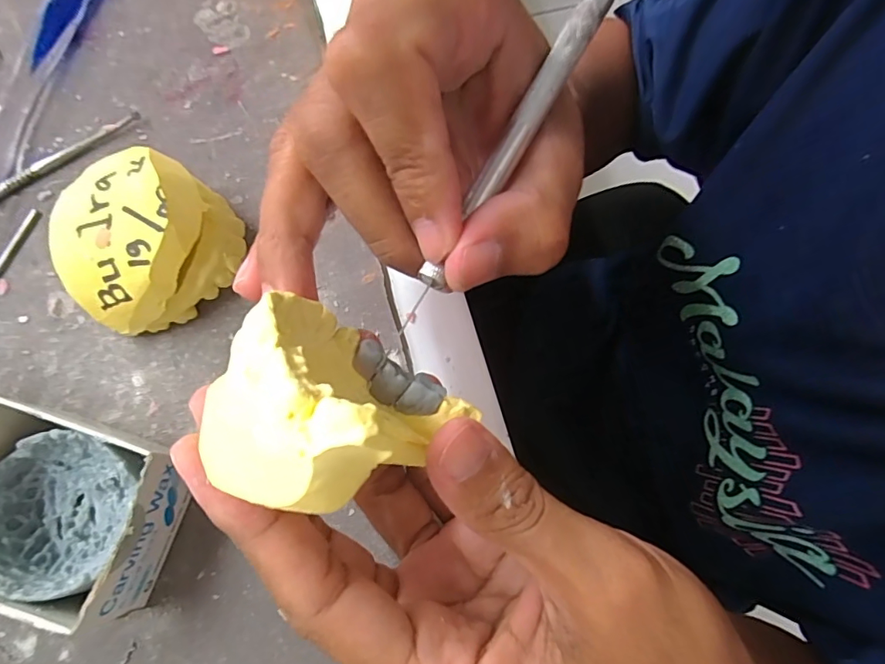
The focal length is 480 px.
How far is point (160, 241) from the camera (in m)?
0.158
